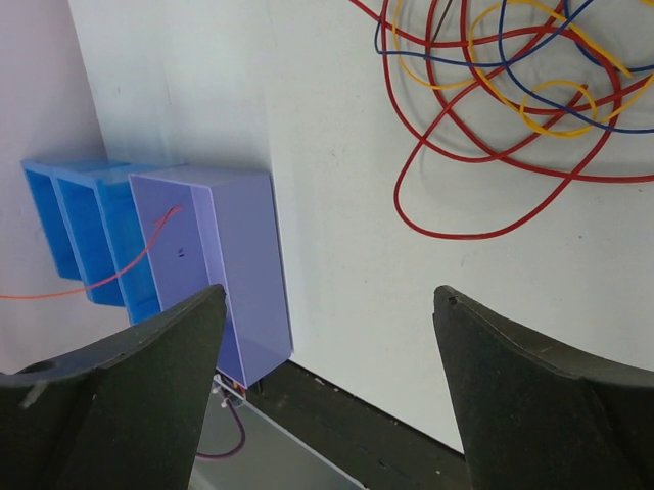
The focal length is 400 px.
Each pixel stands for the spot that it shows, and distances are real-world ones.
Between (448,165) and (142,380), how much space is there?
0.802 ft

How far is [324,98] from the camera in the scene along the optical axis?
13.01 inches

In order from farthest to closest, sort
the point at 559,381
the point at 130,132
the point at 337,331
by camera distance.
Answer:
the point at 130,132 > the point at 337,331 > the point at 559,381

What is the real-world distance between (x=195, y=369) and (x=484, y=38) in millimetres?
237

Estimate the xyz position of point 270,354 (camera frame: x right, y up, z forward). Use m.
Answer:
(-0.069, -0.120, 0.449)

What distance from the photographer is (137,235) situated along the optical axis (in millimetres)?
483

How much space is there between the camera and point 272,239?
419 mm

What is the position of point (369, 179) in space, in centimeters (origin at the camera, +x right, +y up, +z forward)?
(3.1, 5.6, 32.6)

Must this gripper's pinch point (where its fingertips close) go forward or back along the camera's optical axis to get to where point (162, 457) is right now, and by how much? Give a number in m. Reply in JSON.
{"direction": "back", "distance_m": 0.056}

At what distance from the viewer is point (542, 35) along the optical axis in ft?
0.71

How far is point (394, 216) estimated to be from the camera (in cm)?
32.2

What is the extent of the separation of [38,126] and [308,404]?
0.60m

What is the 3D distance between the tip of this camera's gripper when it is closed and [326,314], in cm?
27.4

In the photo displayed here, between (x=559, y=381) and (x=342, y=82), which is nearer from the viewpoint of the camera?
(x=559, y=381)

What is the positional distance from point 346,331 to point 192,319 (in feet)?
0.99

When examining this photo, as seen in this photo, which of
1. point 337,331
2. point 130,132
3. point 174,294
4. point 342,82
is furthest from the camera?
point 130,132

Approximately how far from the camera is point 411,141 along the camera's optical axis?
291 millimetres

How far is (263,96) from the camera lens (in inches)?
14.87

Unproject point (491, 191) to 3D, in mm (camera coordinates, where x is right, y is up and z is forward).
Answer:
(106, 37, 264)

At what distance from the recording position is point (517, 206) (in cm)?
25.5

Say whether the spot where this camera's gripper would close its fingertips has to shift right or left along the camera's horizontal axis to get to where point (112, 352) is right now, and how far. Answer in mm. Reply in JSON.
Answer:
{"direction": "left", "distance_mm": 45}

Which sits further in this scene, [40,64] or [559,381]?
[40,64]

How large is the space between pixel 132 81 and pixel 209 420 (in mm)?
579

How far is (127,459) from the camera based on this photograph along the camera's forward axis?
0.08 meters

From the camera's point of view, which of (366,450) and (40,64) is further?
(40,64)

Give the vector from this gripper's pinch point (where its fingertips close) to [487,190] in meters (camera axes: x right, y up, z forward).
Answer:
(0.105, 0.055, 0.115)

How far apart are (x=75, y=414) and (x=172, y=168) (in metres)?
0.45
